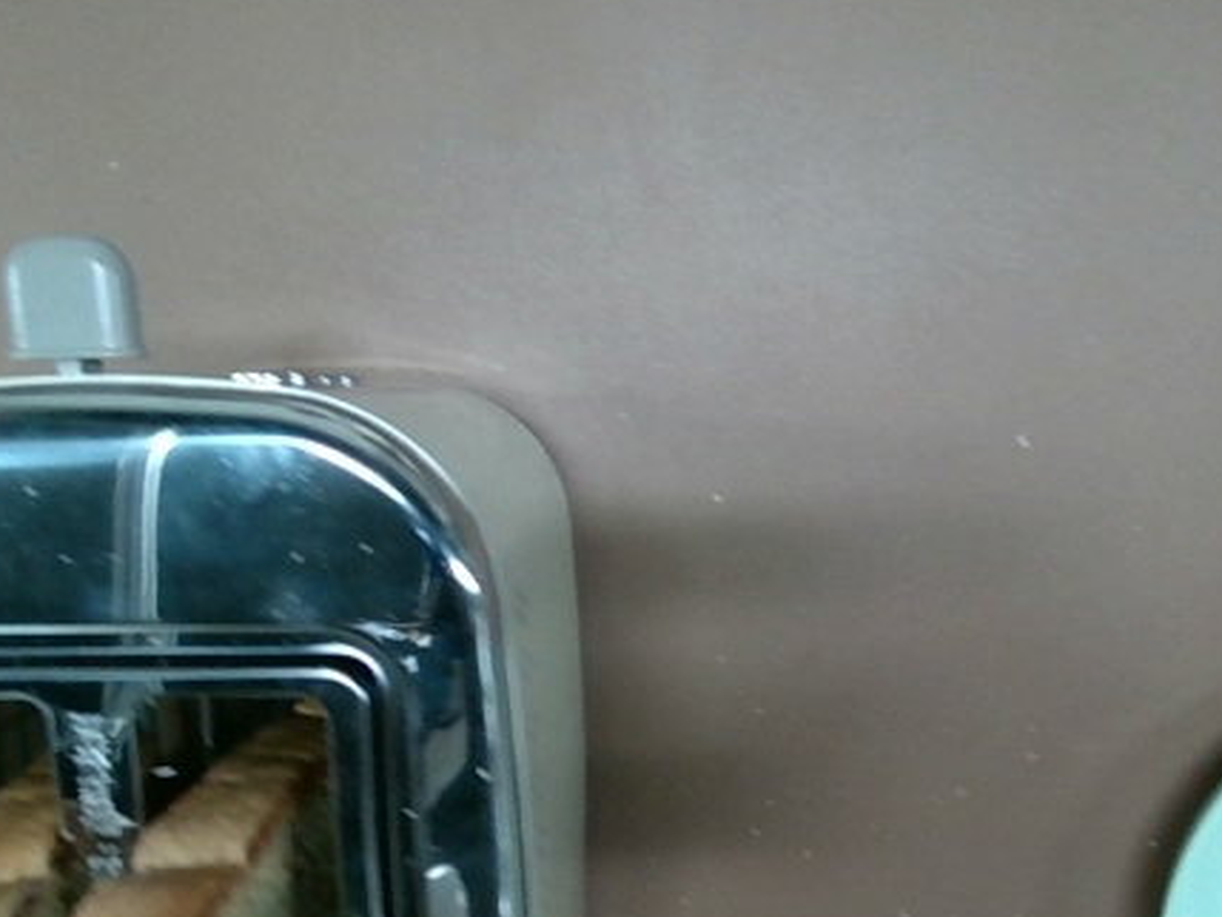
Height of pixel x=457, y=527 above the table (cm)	17.6
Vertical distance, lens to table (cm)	37.7
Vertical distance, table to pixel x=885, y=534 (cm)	0.0
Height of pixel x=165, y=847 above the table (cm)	19.0
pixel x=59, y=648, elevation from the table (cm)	18.4
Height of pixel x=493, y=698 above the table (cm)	17.7
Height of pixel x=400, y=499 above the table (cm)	18.2
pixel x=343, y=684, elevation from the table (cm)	18.2
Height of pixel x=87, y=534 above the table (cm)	18.4
